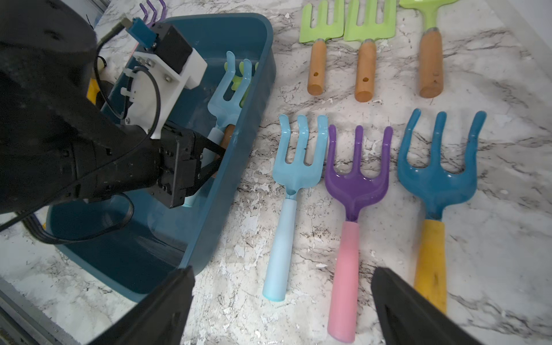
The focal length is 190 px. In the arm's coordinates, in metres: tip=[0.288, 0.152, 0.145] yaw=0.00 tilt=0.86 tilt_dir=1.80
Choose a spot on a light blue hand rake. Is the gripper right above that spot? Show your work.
Light blue hand rake: at (297, 176)
Going straight down, the gripper lands at: (309, 264)
Gap right in the picture ≈ -0.008 m
Gap up in the picture ≈ 0.096 m
Picture right, in the arm's axes = (cos(yaw), sin(yaw)) = (cos(0.00), sin(0.00)) = (1.000, 0.000)
Picture up, in the arm's axes = (-sin(yaw), cos(yaw)) = (0.000, 1.000)
Move = gap right * picture right + gap up * picture up = -0.008 * (1.000, 0.000) + 0.096 * (0.000, 1.000) = (-0.008, 0.096) m
Goal = tip + move = (0.288, 0.152) + (-0.008, 0.096) = (0.280, 0.248) m
Distance to move = sqrt((-0.008)^2 + 0.096^2) = 0.096 m
Lined up (within 0.02 m)? 0.096 >= 0.02, so no
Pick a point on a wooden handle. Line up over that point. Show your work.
Wooden handle: at (432, 84)
Going straight down, the gripper lands at: (309, 264)
Gap right in the picture ≈ 0.152 m
Gap up in the picture ≈ 0.180 m
Picture right, in the arm's axes = (cos(yaw), sin(yaw)) = (cos(0.00), sin(0.00)) = (1.000, 0.000)
Picture up, in the arm's axes = (-sin(yaw), cos(yaw)) = (0.000, 1.000)
Move = gap right * picture right + gap up * picture up = 0.152 * (1.000, 0.000) + 0.180 * (0.000, 1.000) = (0.152, 0.180) m
Goal = tip + move = (0.288, 0.152) + (0.152, 0.180) = (0.440, 0.332) m
Distance to move = sqrt(0.152^2 + 0.180^2) = 0.236 m
Lined up already (within 0.02 m)? 0.236 >= 0.02, so no
